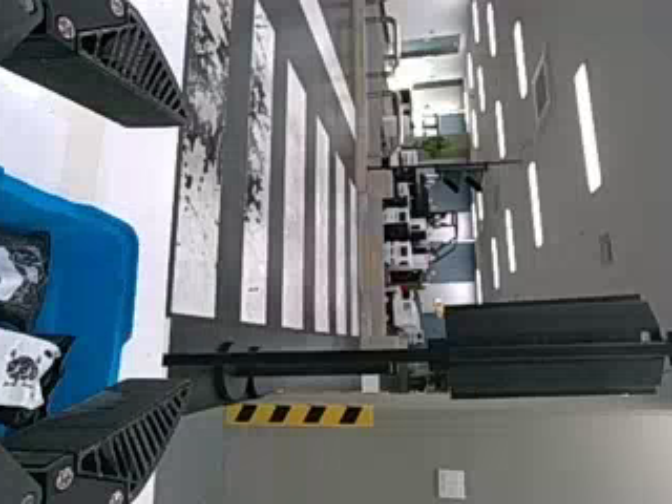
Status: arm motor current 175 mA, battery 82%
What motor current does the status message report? 175 mA
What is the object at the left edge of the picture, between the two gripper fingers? It is a blue plastic bin with packets inside.
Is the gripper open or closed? The gripper is open.
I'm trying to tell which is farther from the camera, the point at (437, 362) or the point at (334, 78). the point at (334, 78)
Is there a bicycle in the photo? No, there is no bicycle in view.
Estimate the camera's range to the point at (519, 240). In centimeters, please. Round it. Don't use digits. seven hundred seventy-nine centimetres
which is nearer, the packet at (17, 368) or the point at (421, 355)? the packet at (17, 368)
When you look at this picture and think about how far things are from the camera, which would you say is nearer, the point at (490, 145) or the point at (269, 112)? the point at (269, 112)
